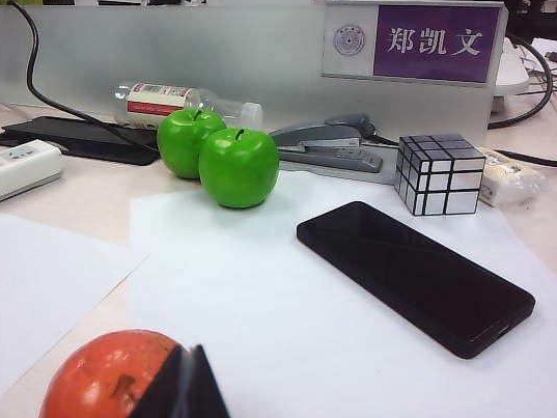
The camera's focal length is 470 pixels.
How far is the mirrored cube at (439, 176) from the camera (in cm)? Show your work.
True size ~ 7.8 cm
Endpoints: (439, 135), (439, 215)
Apparent size = 215 - 135 = 80 px
Depth = focal length * true size / apparent size = 470 * 7.8 / 80 = 45.8 cm
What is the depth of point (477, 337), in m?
0.294
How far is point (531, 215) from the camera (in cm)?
43.4
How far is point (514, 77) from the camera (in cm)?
64.4
